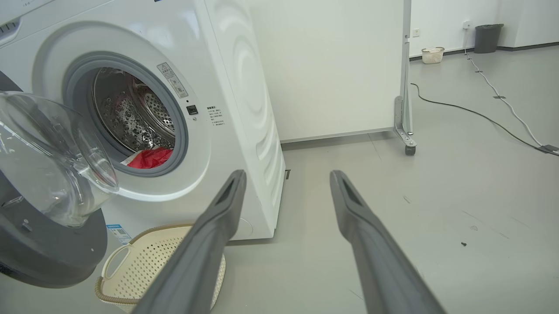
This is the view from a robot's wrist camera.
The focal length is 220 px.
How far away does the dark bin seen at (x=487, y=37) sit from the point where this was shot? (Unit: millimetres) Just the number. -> 2165
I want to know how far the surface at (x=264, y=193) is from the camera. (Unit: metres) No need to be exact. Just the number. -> 0.67
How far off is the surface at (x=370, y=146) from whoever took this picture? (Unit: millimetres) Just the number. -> 1148
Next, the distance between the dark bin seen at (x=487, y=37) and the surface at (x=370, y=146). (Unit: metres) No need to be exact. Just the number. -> 2.39
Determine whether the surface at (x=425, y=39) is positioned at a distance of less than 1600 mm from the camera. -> No
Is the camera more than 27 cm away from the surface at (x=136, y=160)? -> Yes
